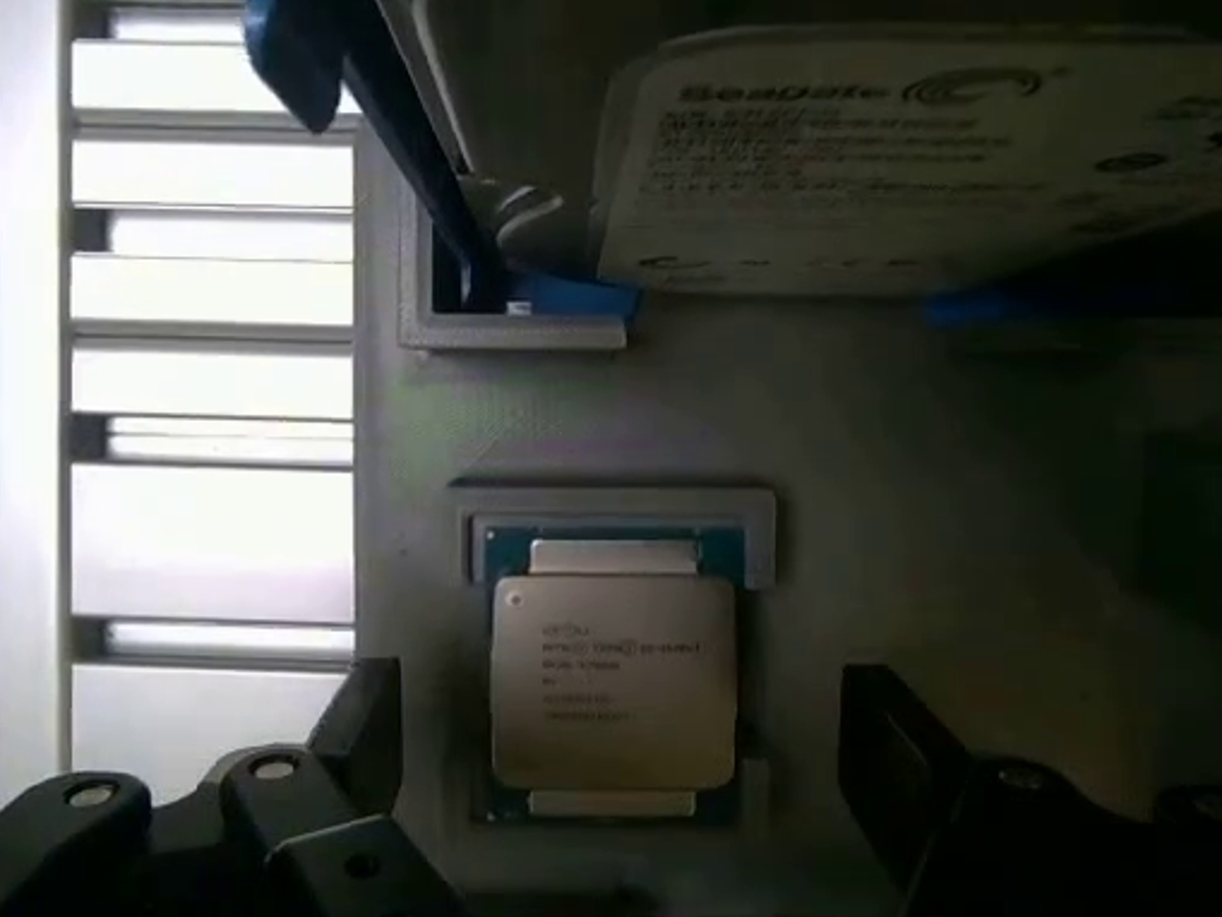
Q: Looking from the camera, on which side of the cpu would you find the upright silver hard drive, right or left?
A: right
Q: Which edge should a side-to-side scan start from, left or right, if the cpu is meant to come ahead of the upright silver hard drive?
A: left
Q: Suppose a depth-based mist overlay is applied to the picture. Which of the cpu or the upright silver hard drive would be hidden more by the mist?
A: the cpu
Q: If each object's y is its pixel distance from the top edge of the image, which is farther from zero, the cpu or the upright silver hard drive?
A: the cpu
